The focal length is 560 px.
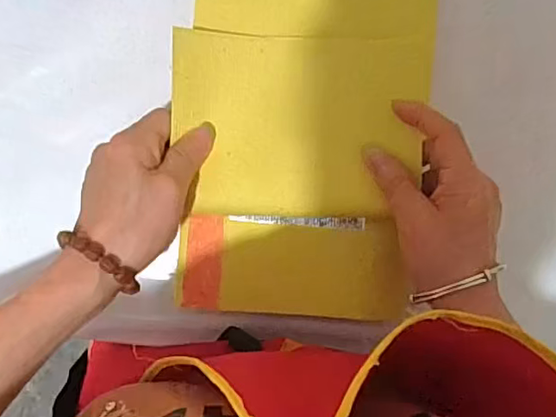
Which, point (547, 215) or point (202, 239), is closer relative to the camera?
point (202, 239)

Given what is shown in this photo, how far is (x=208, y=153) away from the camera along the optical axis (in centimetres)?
35.3

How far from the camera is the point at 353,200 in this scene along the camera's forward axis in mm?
353

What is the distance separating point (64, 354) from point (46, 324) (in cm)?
31.2

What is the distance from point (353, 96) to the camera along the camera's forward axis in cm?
35.6

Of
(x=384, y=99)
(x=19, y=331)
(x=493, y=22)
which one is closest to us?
(x=19, y=331)

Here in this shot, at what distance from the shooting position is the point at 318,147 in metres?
0.357

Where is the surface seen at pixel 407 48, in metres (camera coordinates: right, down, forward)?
(0.081, -0.100, 0.357)

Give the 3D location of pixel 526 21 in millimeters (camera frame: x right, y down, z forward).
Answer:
(177, -133, 403)

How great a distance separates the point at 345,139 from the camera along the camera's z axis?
0.355 meters

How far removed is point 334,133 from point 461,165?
82 mm

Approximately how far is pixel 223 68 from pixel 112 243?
128 mm

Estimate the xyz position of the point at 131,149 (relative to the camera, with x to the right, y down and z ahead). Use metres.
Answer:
(-0.081, -0.032, 0.314)

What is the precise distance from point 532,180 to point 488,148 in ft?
0.133

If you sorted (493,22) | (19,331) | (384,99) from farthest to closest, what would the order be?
(493,22) > (384,99) > (19,331)

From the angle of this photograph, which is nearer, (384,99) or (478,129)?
(384,99)

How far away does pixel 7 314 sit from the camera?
0.934 feet

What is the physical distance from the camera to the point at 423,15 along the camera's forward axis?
361 mm

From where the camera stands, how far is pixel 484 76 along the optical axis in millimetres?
409

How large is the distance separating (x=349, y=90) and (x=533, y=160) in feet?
0.524

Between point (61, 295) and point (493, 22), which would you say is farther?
point (493, 22)

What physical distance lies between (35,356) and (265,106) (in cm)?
19.5

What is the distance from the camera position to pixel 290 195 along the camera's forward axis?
357mm
